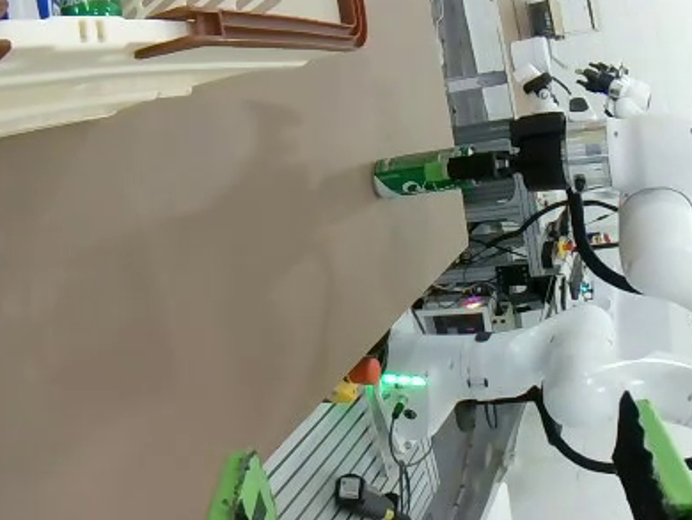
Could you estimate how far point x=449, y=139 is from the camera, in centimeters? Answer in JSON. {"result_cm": 111.7}
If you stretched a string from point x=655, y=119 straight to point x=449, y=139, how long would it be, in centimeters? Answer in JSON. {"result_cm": 49.1}
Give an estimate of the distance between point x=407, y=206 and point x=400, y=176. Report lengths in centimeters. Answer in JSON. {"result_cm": 11.3}
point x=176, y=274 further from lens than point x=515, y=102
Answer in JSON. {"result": false}
